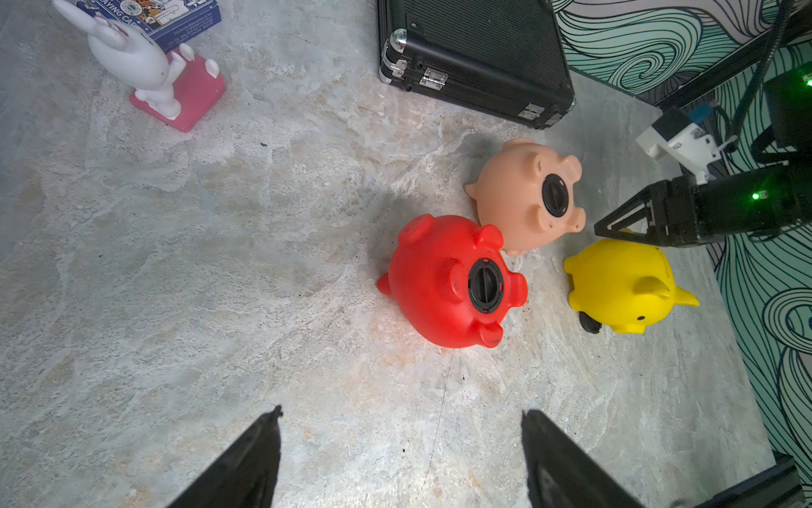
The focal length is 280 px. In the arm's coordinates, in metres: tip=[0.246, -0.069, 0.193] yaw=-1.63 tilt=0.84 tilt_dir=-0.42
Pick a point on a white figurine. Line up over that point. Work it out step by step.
White figurine: pixel (128, 53)
Going straight down, the gripper lands at: (325, 379)
Offset right in the picture: about -0.160 m
Offset up in the picture: about 0.207 m
Picture right, in the arm's axes = (cos(yaw), sin(yaw)) = (cos(-1.63), sin(-1.63)) = (-0.059, -0.998)
Picture up, in the arm's axes = (-sin(yaw), cos(yaw)) = (0.998, -0.059)
Move = offset right * picture right + offset up * picture up = -0.160 * (-0.059, -0.998) + 0.207 * (0.998, -0.059) = (0.216, 0.147) m
New position = tip + move = (0.246, -0.069) + (0.216, 0.147) = (0.462, 0.078) m
Length of the move = sqrt(0.216^2 + 0.147^2) = 0.261 m
Lined up to begin with (within 0.02 m)? 0.261 >= 0.02, so no
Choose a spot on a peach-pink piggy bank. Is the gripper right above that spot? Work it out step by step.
Peach-pink piggy bank: pixel (522, 189)
Going straight down, the gripper lands at: (325, 379)
Offset right in the picture: about 0.174 m
Offset up in the picture: about 0.172 m
Picture right, in the arm's axes = (cos(yaw), sin(yaw)) = (cos(-1.63), sin(-1.63)) = (-0.059, -0.998)
Picture up, in the arm's axes = (-sin(yaw), cos(yaw)) = (0.998, -0.059)
Move = offset right * picture right + offset up * picture up = 0.174 * (-0.059, -0.998) + 0.172 * (0.998, -0.059) = (0.161, -0.184) m
New position = tip + move = (0.246, -0.069) + (0.161, -0.184) = (0.407, -0.253) m
Length of the move = sqrt(0.161^2 + (-0.184)^2) = 0.244 m
Lined up (within 0.02 m)? 0.244 >= 0.02, so no
